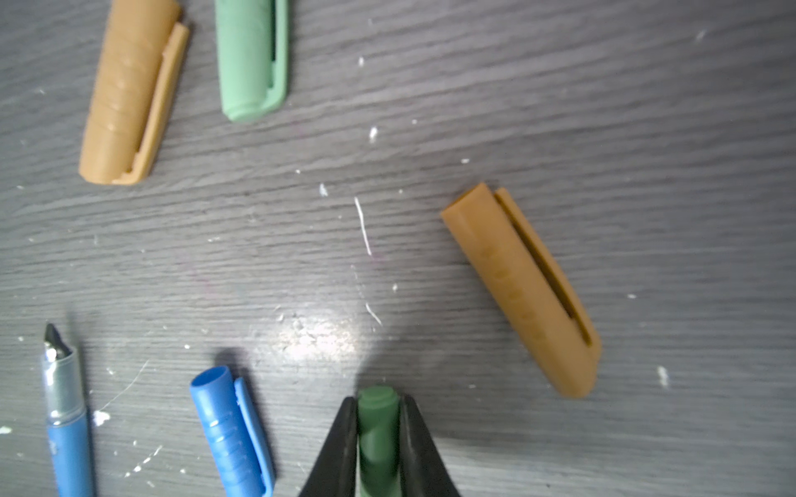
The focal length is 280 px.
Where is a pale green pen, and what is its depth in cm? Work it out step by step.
Position in the image: (250, 21)
Endpoints: (218, 61), (287, 59)
Span in pixels = √((287 − 218)² + (61 − 59)²) = 69 px
Real span ≈ 1.8 cm
Depth = focal length × real span ÷ span in pixels = 280 × 1.8 ÷ 69 = 7.3 cm
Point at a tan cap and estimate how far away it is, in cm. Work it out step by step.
Position in the image: (512, 261)
Endpoints: (467, 191), (593, 385)
Span in pixels = √((593 − 467)² + (385 − 191)²) = 231 px
Real span ≈ 5.7 cm
Depth = focal length × real span ÷ span in pixels = 280 × 5.7 ÷ 231 = 6.9 cm
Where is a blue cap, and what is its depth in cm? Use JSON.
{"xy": [228, 415], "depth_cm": 10.1}
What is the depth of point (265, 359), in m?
0.103
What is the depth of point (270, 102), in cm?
7.6
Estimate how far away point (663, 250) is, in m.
0.071
